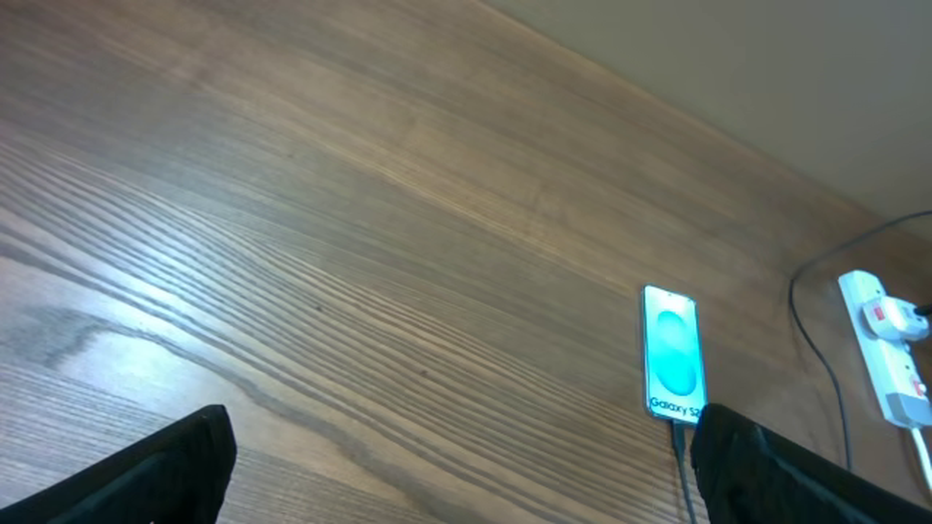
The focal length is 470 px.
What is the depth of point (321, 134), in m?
0.481
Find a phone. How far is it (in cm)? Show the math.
Location: (674, 371)
Edge pixels: (671, 293), (677, 420)
Span in the image = √((677 - 671)² + (420 - 293)²) = 127 px
Actual span ≈ 13.8 cm
Depth = focal length · actual span / span in the image = 470 · 13.8 / 127 = 51.1 cm
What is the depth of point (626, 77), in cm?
72.2
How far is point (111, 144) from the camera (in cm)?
40.1
